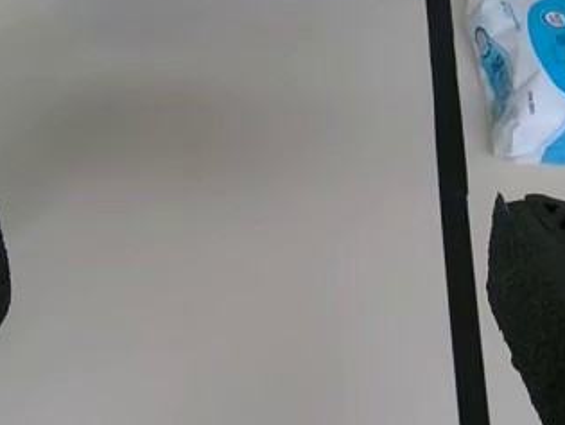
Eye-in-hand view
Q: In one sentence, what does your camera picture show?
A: It shows a plain light surface crossed by a black line, with a white-and-blue pack at the upper right and dark gripper parts at the sides.
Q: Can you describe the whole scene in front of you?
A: I see a pale, mostly bare surface with a black strip running down its right side. A white-and-blue soft plastic pack lies in the top right corner, partly out of view. Dark gripper fingers show at the left and right edges.
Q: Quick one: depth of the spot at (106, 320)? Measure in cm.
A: about 43.8 cm
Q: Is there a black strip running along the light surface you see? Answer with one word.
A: Yes
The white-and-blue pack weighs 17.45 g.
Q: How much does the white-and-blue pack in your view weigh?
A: The white-and-blue pack weighs 17.45 g.
